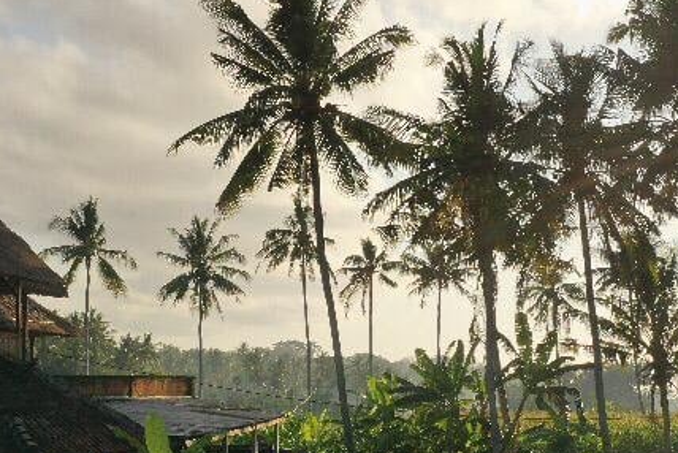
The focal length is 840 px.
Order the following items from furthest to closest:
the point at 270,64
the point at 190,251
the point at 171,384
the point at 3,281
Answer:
the point at 190,251 > the point at 171,384 > the point at 270,64 > the point at 3,281

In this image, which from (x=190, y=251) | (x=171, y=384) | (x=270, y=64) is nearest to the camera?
(x=270, y=64)

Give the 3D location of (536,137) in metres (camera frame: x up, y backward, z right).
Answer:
(2.49, -23.86, 5.54)

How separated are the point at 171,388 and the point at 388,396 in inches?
282

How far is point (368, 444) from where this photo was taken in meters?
25.7

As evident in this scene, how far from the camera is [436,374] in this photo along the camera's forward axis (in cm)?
2537

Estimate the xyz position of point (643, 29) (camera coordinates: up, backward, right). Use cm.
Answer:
(546, -2385, 848)

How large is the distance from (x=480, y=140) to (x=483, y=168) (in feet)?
2.62

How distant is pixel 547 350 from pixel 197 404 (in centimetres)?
1110

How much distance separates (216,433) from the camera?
59.3ft

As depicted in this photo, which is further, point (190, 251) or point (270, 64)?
point (190, 251)

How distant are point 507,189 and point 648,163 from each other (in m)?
4.39

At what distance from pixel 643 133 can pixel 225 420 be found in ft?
46.0

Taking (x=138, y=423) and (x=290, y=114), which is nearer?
(x=138, y=423)

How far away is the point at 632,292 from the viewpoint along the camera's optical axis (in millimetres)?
28339

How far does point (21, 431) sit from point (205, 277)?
39.7 metres

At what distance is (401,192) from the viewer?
24.0 metres

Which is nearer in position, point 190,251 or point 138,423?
point 138,423

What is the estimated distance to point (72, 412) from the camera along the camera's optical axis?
13383mm

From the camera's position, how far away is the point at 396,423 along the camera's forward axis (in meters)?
26.1

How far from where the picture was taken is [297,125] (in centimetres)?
2288

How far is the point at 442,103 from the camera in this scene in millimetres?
24123

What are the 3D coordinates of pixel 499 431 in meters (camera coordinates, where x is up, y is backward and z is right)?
(-6.19, -24.97, 4.83)
